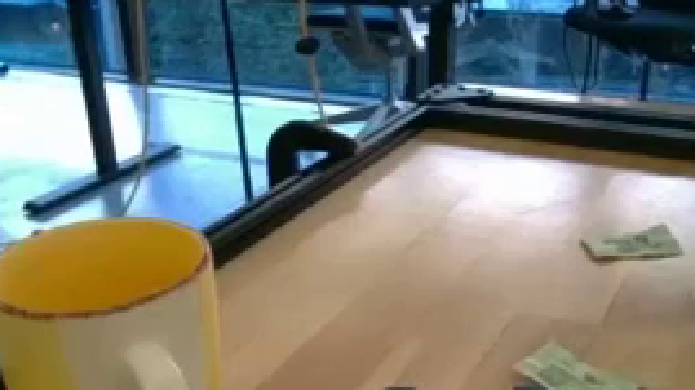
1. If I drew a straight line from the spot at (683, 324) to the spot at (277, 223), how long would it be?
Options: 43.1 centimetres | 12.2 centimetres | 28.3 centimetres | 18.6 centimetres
28.3 centimetres
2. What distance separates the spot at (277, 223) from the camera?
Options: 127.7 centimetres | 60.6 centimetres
60.6 centimetres
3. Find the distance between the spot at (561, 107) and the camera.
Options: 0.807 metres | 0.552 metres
0.807 metres
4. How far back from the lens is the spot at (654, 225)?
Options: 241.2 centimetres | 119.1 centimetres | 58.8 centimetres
58.8 centimetres
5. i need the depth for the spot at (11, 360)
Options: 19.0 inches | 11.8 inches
11.8 inches
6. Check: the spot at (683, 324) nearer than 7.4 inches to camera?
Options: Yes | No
No
